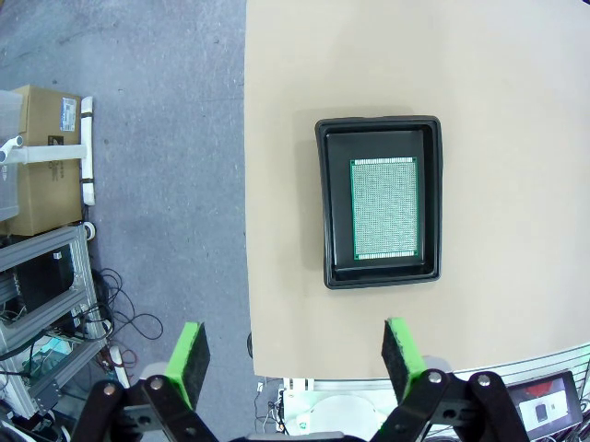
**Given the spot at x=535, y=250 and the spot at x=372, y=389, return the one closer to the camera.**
spot at x=535, y=250

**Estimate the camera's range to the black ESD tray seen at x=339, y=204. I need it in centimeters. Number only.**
38.4

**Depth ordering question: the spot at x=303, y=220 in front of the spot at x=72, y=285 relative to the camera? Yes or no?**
yes

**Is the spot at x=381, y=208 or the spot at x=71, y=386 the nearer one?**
spot at x=381, y=208

